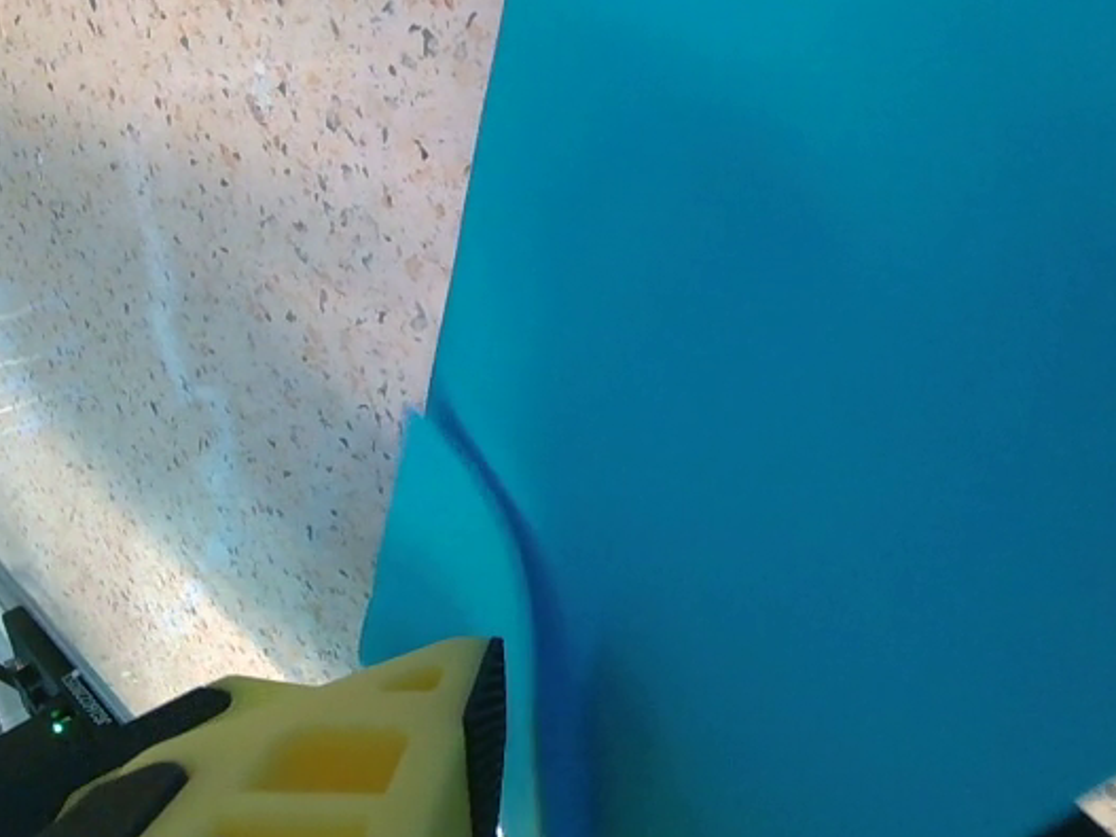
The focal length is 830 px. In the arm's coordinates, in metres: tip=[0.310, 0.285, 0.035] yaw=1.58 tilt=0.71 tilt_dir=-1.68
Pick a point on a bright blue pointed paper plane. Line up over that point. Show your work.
Bright blue pointed paper plane: pixel (820, 450)
Spot straight below the gripper: (678, 584)
Error right in the picture ≈ 0.016 m
Error up in the picture ≈ 0.025 m
Picture right, in the arm's axes = (cos(yaw), sin(yaw)) = (cos(1.58), sin(1.58)) = (-0.009, 1.000)
Picture up, in the arm's axes = (-sin(yaw), cos(yaw)) = (-1.000, -0.009)
Move = error right × picture right + error up × picture up = 0.016 × (-0.009, 1.000) + 0.025 × (-1.000, -0.009) = (-0.025, 0.016) m
Goal = tip + move = (0.310, 0.285) + (-0.025, 0.016) = (0.285, 0.301) m
Length of the move = √((-0.025)² + 0.016²) = 0.030 m
Lined up before the move (within 0.02 m)? 0.030 ≥ 0.02, so no
